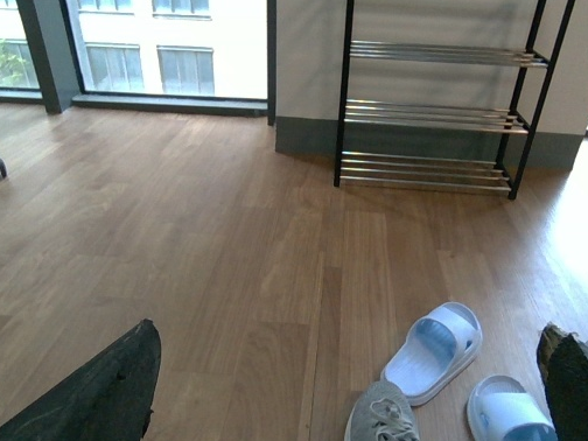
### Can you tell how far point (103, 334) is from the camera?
Point (103, 334) lies at roughly 32.1 in from the camera.

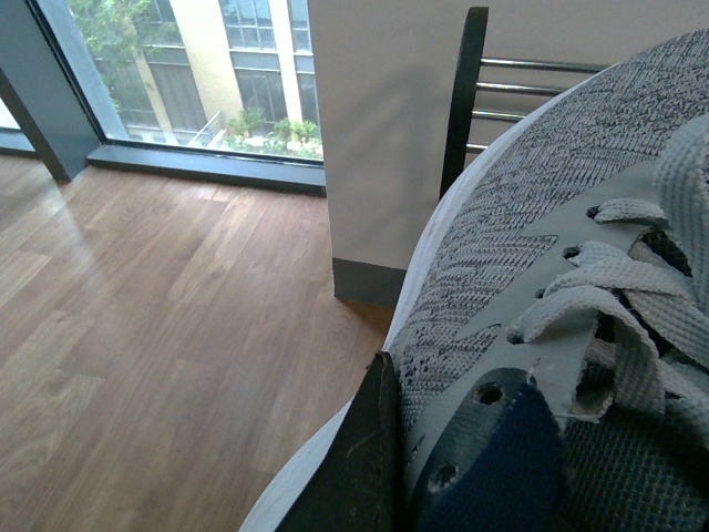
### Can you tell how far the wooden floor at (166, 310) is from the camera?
The wooden floor at (166, 310) lies at roughly 35.9 in from the camera.

